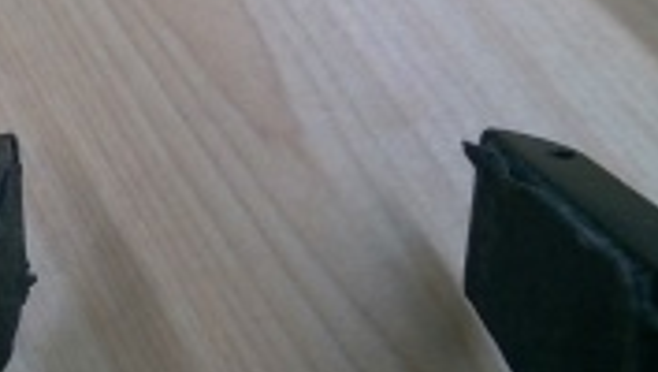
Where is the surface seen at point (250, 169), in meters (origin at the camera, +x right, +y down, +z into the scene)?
(-0.012, -0.003, 0.120)

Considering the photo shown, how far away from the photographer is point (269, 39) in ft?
0.42

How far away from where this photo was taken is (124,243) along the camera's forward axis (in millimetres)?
114

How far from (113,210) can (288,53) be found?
3.7 cm

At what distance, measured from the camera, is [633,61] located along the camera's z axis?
0.432ft

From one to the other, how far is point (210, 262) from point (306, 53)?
0.120 feet

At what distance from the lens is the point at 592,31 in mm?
133

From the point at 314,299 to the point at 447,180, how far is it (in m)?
0.03

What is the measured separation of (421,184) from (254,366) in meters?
0.04

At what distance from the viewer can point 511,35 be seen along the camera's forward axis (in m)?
0.13

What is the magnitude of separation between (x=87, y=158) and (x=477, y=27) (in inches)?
2.52

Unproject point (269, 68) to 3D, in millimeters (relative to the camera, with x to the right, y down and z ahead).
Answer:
(-9, -18, 126)

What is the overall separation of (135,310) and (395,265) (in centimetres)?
3.7

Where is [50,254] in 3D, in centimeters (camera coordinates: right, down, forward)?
(-4.0, 1.0, 11.2)

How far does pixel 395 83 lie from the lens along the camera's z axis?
0.416ft

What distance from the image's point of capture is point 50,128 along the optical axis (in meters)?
0.12

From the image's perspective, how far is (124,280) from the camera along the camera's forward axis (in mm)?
112

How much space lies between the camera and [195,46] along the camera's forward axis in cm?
12.6
